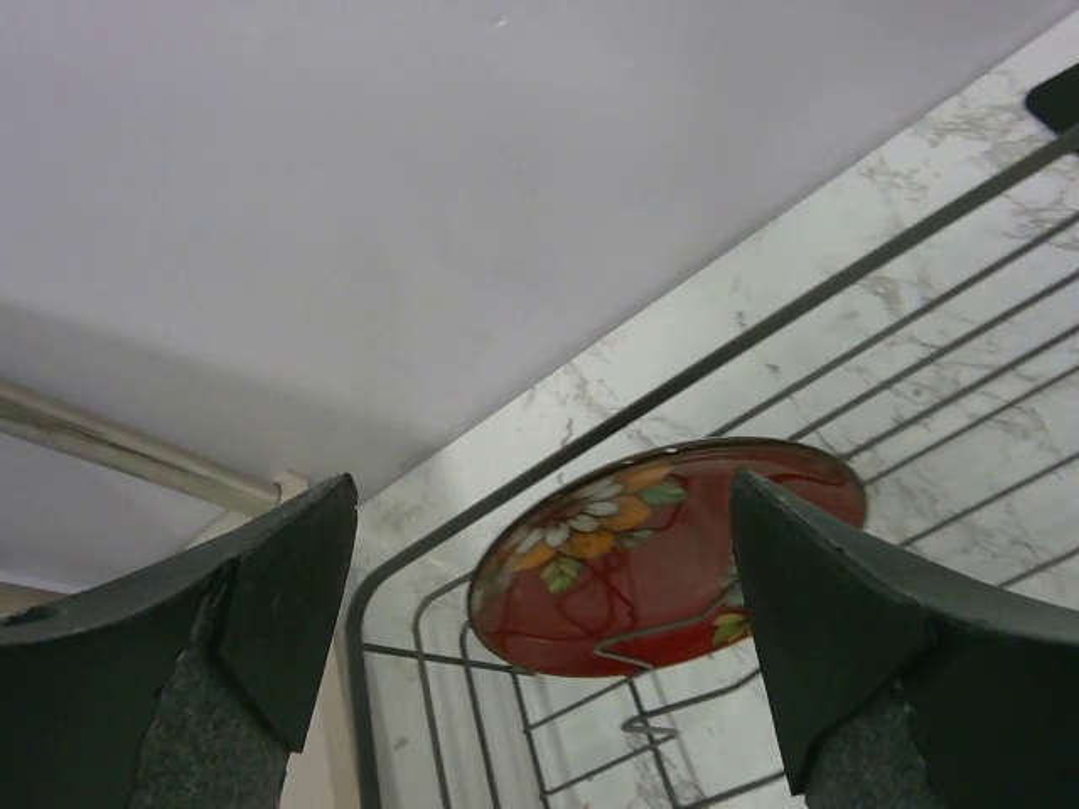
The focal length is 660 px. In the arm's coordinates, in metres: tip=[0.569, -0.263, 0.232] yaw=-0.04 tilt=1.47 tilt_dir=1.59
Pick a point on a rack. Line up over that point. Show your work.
Rack: at (496, 725)
Where the gripper would land: (781, 659)
Offset right in the picture ≈ -0.156 m
Offset up in the picture ≈ -0.016 m
Picture right, in the arm's axes = (cos(yaw), sin(yaw)) = (cos(-0.04), sin(-0.04)) = (0.999, -0.040)
Picture up, in the arm's axes = (-sin(yaw), cos(yaw)) = (0.040, 0.999)
Move = offset right × picture right + offset up × picture up = -0.156 × (0.999, -0.040) + (-0.016) × (0.040, 0.999) = (-0.156, -0.010) m
New position = tip + move = (0.569, -0.263) + (-0.156, -0.010) = (0.413, -0.273) m
Distance to move = √((-0.156)² + (-0.010)²) = 0.156 m
Lined up already (within 0.02 m)? 0.156 ≥ 0.02, so no
